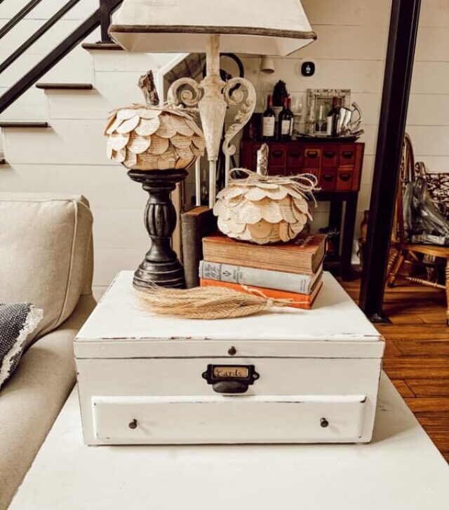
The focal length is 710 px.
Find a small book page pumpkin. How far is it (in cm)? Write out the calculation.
Location: (264, 207)
Opposite edges: (215, 215), (312, 197)
Apparent size = √((312 − 215)² + (215 − 197)²) = 99 px
Real size ≈ 14.8 cm
Distance = focal length × real size / apparent size = 710 × 14.8 / 99 = 106.1 cm
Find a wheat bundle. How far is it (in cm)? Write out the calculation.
Location: (206, 302)
Opposite edges: (142, 299), (289, 305)
Apparent size = √((289 − 142)² + (305 − 299)²) = 147 px
Real size ≈ 21.8 cm
Distance = focal length × real size / apparent size = 710 × 21.8 / 147 = 105.3 cm
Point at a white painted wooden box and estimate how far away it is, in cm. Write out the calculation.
Location: (229, 374)
Opposite edges: (79, 374), (378, 374)
Apparent size = 378 − 79 = 299 px
Real size ≈ 43.0 cm
Distance = focal length × real size / apparent size = 710 × 43.0 / 299 = 102.1 cm
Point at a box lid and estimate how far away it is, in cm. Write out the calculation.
Location: (218, 336)
Opposite edges: (81, 328), (378, 332)
Apparent size = √((378 − 81)² + (332 − 328)²) = 297 px
Real size ≈ 42.3 cm
Distance = focal length × real size / apparent size = 710 × 42.3 / 297 = 101.1 cm
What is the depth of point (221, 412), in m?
1.028
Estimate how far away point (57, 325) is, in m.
1.305
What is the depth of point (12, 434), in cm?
103.5
